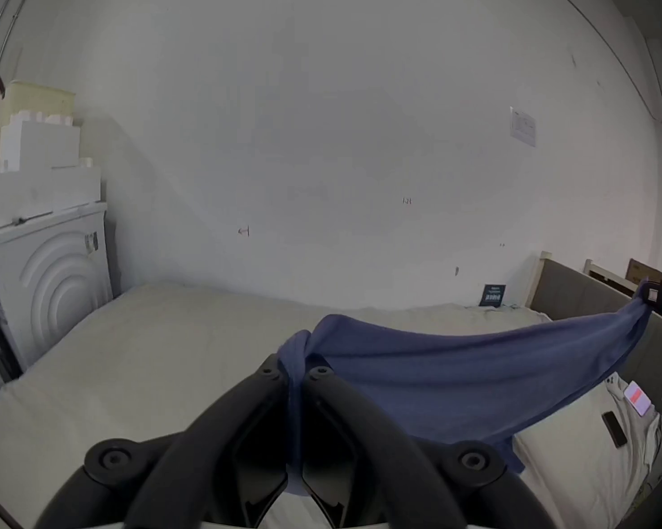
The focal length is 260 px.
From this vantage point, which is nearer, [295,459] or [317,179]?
[295,459]

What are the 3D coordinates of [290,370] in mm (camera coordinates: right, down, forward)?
(-16, 44, 100)

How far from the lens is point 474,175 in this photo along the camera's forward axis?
3.326 ft

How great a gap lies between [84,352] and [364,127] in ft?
3.881

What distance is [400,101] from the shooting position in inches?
34.17

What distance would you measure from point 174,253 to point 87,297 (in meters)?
0.418

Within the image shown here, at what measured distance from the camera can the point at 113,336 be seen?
0.526 m

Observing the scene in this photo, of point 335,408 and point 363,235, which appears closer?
point 335,408

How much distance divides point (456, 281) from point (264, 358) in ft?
3.151

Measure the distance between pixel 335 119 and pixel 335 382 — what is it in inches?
38.16

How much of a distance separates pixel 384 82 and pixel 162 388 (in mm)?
1234

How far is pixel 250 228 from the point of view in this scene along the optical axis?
3.105ft

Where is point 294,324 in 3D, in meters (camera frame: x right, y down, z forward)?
(-0.122, 0.208, 0.860)

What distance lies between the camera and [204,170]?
84.6cm

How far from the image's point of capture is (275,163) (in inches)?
34.73

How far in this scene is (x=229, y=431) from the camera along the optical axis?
5.7 centimetres

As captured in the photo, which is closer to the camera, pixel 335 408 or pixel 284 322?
pixel 335 408

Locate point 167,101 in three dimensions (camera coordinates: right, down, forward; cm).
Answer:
(-63.5, -64.7, 72.5)

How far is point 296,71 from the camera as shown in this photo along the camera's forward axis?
0.773 meters

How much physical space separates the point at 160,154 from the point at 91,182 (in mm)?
317

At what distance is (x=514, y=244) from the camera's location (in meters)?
1.166
